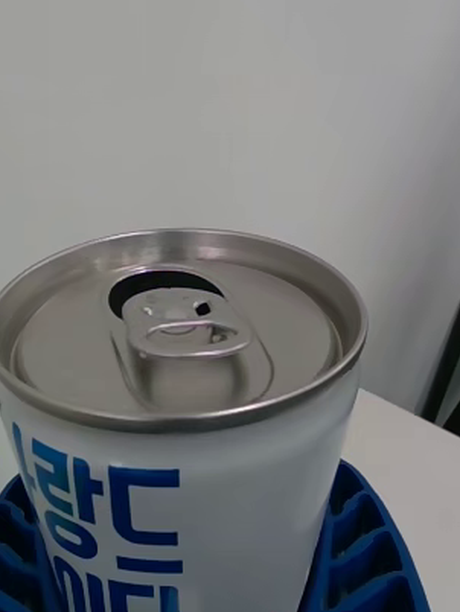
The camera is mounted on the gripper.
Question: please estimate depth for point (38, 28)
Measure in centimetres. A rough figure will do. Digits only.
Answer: 21

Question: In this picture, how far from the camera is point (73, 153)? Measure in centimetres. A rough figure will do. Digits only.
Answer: 25

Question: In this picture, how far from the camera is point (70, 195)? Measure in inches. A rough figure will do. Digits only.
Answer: 10

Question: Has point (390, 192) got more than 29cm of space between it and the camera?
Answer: Yes

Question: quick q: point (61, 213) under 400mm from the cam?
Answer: Yes

